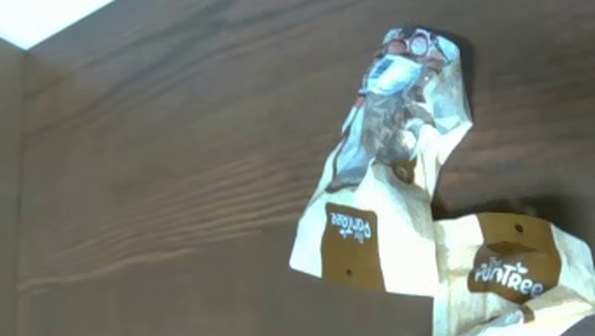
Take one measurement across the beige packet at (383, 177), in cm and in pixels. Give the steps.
Real size ≈ 22.1 cm
Endpoints: (361, 285), (414, 28)
Apparent size = √((414 − 361)² + (285 − 28)²) = 262 px
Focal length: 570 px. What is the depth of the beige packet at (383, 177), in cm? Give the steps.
Depth = focal length × real size / apparent size = 570 × 22.1 / 262 = 48.1 cm
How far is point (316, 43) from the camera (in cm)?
55.1
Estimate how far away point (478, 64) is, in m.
0.467
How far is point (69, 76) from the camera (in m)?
0.737
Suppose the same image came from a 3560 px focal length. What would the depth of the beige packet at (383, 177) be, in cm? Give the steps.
Depth = focal length × real size / apparent size = 3560 × 22.1 / 262 = 300.3 cm
